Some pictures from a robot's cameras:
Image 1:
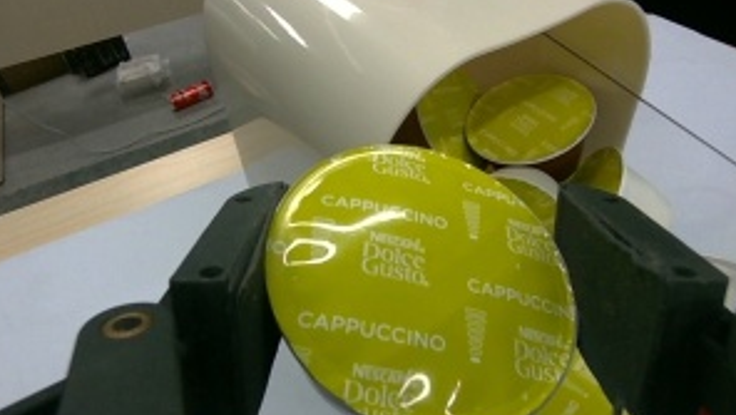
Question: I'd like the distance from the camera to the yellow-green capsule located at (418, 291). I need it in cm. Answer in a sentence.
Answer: Seen from the camera, the yellow-green capsule located at (418, 291) lies at a depth of 8.6 centimetres.

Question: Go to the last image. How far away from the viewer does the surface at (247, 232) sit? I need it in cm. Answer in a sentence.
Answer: The surface at (247, 232) is at a depth of 8.1 centimetres.

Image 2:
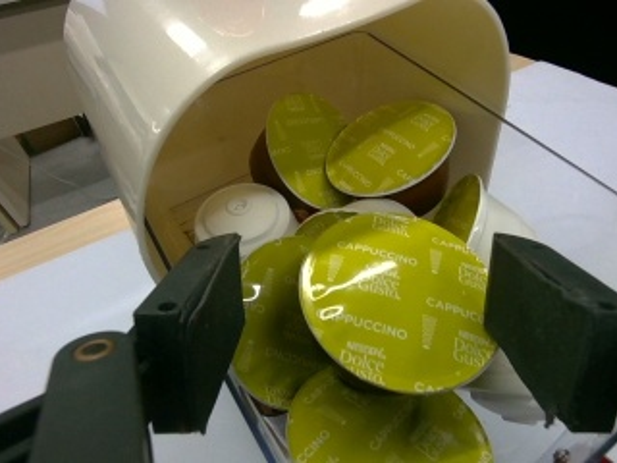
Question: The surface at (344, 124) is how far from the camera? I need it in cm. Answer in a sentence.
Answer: The distance between the lens and the surface at (344, 124) is 19.0 centimetres.

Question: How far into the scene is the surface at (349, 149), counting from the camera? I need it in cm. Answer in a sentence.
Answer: The distance from the camera to the surface at (349, 149) is 17.0 centimetres.

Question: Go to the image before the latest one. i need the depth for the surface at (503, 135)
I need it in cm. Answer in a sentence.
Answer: The z-distance from the camera to the surface at (503, 135) is 22.0 centimetres.

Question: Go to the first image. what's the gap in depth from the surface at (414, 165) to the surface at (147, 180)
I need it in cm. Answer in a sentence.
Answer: The surface at (147, 180) sits deeper in the scene than the surface at (414, 165), by 38.4 centimetres.

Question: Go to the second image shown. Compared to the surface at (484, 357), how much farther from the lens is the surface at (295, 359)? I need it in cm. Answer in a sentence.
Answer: The difference in camera distance, the surface at (295, 359) minus the surface at (484, 357), is 3.8 centimetres.

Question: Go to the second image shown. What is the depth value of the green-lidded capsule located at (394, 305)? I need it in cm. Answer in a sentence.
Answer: From the lens, the green-lidded capsule located at (394, 305) is about 8.7 centimetres away.

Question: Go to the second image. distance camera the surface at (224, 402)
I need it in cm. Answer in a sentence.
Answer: The surface at (224, 402) lies at roughly 25.7 centimetres from the camera.

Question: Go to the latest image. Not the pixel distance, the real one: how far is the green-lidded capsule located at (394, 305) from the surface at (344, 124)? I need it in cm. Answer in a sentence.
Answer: The estimated distance from the surface at (344, 124) to the green-lidded capsule located at (394, 305) is 12.2 centimetres.

